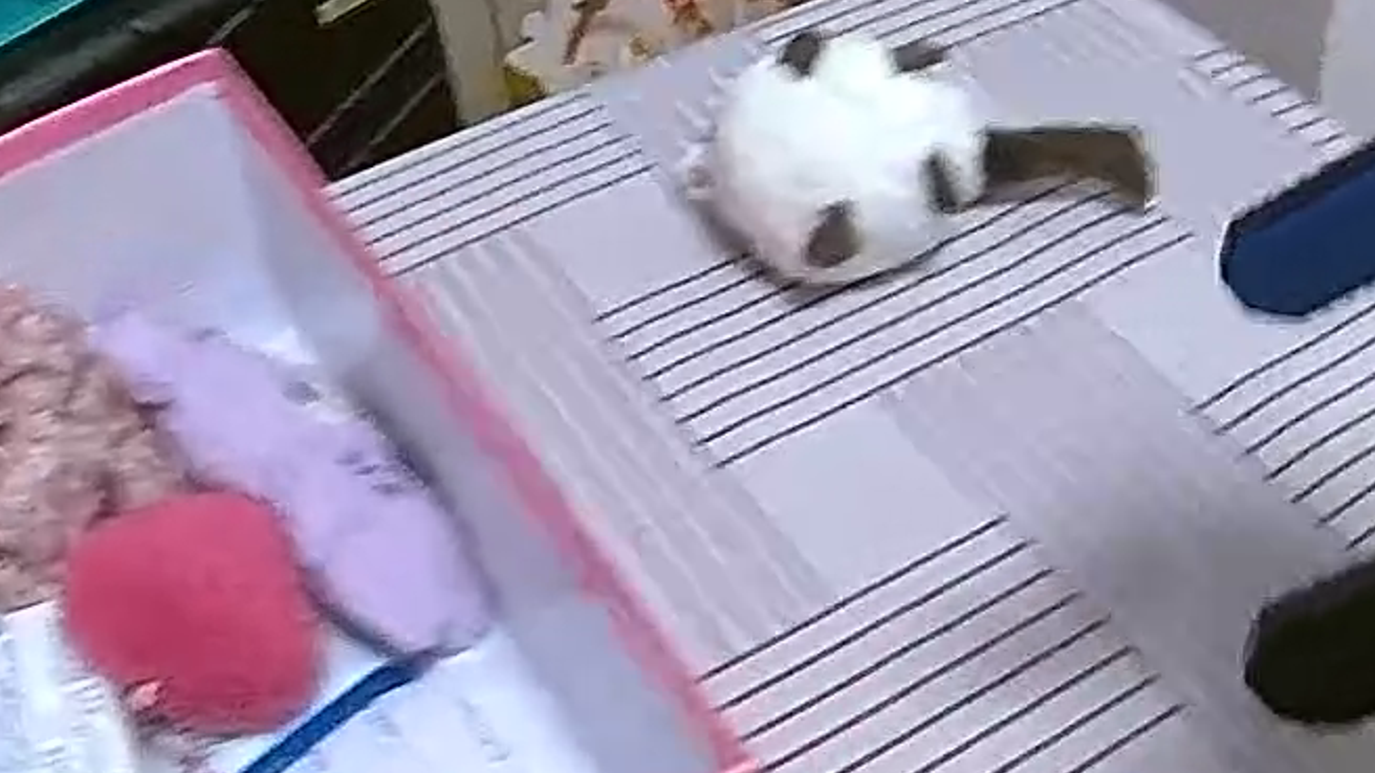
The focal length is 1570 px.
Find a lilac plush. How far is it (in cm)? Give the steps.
Location: (380, 551)
Edge pixels: (156, 319), (472, 640)
Apparent span = √((472 - 156)² + (640 - 319)²) = 450 px
True span ≈ 11.1 cm
Depth = focal length × true span / apparent span = 1570 × 11.1 / 450 = 38.7 cm
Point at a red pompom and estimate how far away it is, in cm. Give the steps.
Location: (181, 600)
Edge pixels: (152, 503), (229, 736)
Apparent span = √((229 - 152)² + (736 - 503)²) = 245 px
True span ≈ 5.7 cm
Depth = focal length × true span / apparent span = 1570 × 5.7 / 245 = 36.5 cm
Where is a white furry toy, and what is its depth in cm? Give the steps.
Location: (845, 156)
Edge pixels: (884, 45), (936, 241)
Apparent span = √((936 - 884)² + (241 - 45)²) = 203 px
True span ≈ 6.0 cm
Depth = focal length × true span / apparent span = 1570 × 6.0 / 203 = 46.4 cm
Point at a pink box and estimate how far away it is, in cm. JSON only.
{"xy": [170, 193], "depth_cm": 42.9}
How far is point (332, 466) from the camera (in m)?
0.376
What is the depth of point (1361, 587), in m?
0.143
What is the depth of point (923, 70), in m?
0.448
